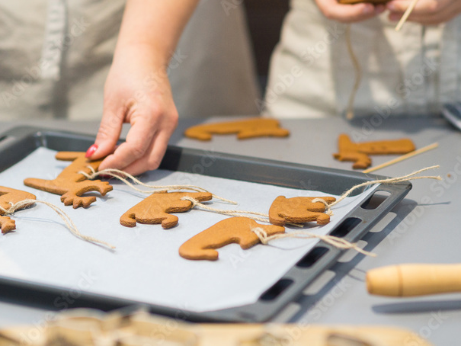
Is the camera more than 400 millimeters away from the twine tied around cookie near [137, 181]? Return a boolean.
True
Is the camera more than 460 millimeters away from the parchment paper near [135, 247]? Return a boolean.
True
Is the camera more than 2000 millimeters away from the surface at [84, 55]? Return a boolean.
False
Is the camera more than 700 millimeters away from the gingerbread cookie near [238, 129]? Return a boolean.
True
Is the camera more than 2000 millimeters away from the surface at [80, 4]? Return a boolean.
False
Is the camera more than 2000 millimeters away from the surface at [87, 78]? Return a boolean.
False
